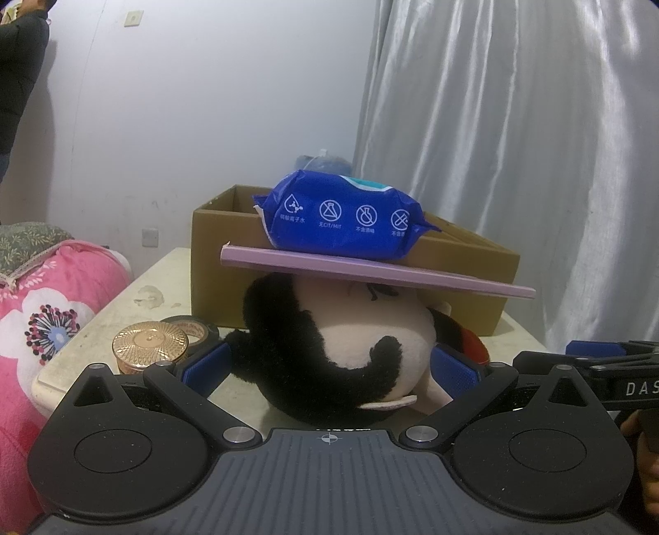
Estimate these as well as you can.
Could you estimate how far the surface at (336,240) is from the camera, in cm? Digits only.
17.3

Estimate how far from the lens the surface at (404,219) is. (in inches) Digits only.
7.2

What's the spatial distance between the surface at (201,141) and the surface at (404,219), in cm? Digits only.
120.0

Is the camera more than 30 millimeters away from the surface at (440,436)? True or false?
True.

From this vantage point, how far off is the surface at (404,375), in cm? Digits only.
13.8

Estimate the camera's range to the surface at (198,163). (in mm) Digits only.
1128

